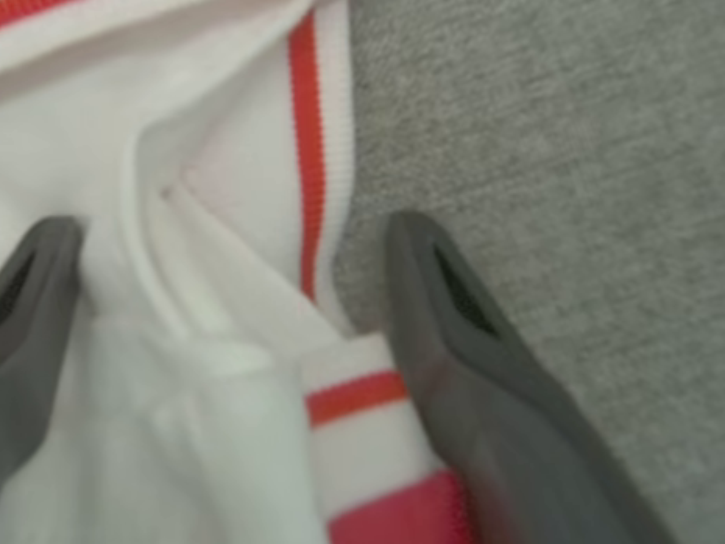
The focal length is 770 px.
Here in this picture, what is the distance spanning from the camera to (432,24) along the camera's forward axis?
98mm

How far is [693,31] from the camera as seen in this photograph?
0.100m

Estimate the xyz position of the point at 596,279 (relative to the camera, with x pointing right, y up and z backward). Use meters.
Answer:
(0.027, -0.001, -0.099)

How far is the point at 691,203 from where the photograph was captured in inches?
3.92

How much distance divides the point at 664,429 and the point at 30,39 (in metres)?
0.085

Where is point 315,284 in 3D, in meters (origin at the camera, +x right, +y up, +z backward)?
(-0.006, -0.002, -0.096)

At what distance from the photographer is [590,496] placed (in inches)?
2.90

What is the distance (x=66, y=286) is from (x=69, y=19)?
0.101ft

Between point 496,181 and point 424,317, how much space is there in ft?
0.070

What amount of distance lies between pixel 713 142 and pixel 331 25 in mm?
47

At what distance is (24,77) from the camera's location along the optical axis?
8.3 cm

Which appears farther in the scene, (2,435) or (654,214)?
(654,214)

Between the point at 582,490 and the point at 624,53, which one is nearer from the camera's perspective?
the point at 582,490

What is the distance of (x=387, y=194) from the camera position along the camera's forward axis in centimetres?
9.7

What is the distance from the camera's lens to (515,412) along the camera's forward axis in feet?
0.259

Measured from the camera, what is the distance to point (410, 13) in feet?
0.320

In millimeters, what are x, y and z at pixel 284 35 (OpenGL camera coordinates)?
(-9, 28, -90)

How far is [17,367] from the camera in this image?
0.074 meters
